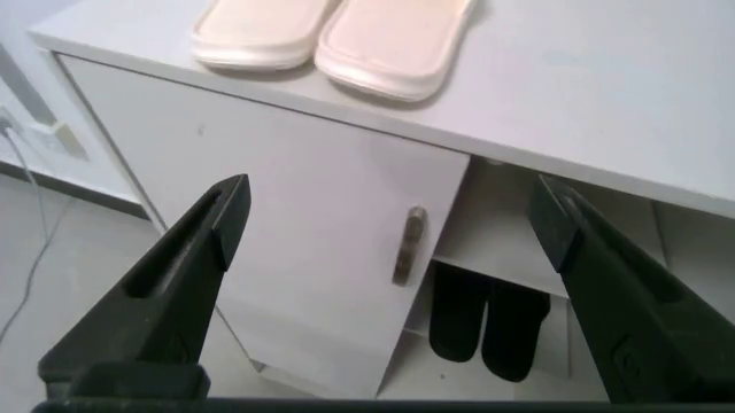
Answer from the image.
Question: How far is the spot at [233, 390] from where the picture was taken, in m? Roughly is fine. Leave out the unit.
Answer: 0.73

